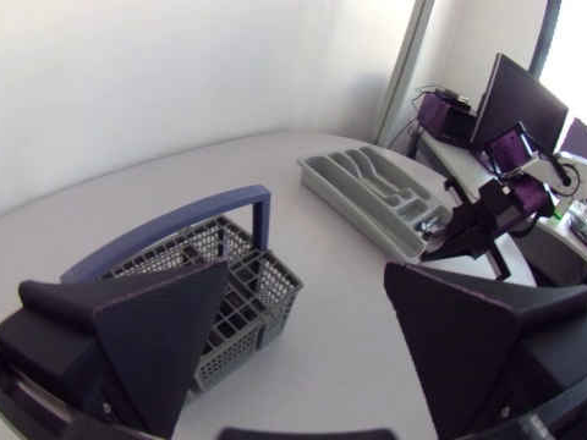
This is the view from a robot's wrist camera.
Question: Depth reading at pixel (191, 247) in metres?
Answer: Estimated at 0.309 m.

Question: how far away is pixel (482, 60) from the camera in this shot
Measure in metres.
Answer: Estimated at 1.479 m.

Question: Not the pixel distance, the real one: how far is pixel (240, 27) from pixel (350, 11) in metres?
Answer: My estimate is 0.460 m.

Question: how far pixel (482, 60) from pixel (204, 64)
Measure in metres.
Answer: My estimate is 2.046 m.

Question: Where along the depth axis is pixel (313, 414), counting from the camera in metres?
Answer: Approximately 0.288 m.

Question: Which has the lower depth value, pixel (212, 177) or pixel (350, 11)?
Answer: Closer: pixel (212, 177)

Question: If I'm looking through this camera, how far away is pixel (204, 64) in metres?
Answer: Roughly 0.587 m.

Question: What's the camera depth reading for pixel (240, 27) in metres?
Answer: Somewhere near 0.578 m.

